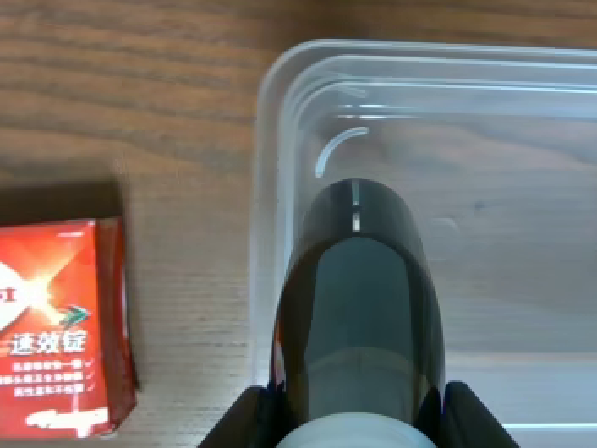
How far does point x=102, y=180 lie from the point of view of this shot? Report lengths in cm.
Estimated at 25.2 cm.

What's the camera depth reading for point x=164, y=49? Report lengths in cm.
24.7 cm, roughly.

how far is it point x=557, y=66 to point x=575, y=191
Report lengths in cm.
About 5.9 cm apart.

